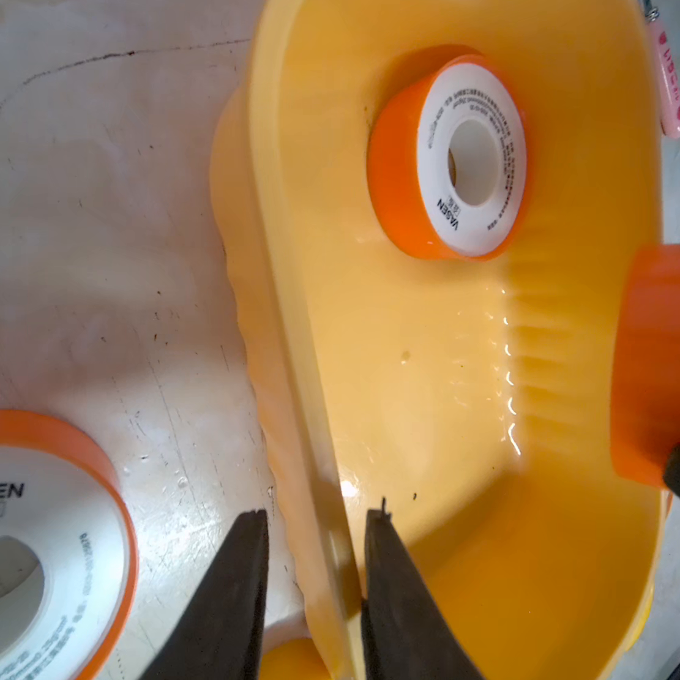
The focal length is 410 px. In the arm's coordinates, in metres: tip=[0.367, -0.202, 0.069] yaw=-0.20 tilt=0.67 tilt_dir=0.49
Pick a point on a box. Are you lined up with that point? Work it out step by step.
Box: at (445, 396)
Where the gripper would land, going straight down: (307, 538)
Gap right in the picture ≈ 0.103 m
Gap up in the picture ≈ 0.005 m
Picture right, in the arm's axes = (cos(yaw), sin(yaw)) = (cos(-0.20), sin(-0.20)) = (0.980, -0.199)
Picture up, in the arm's axes = (-sin(yaw), cos(yaw)) = (0.199, 0.980)
Move = gap right · picture right + gap up · picture up = 0.103 · (0.980, -0.199) + 0.005 · (0.199, 0.980) = (0.102, -0.016) m
Goal = tip + move = (0.367, -0.202) + (0.102, -0.016) = (0.469, -0.218) m
Distance to move = √(0.102² + (-0.016)²) = 0.103 m
Lined up (within 0.02 m)? 0.103 ≥ 0.02, so no
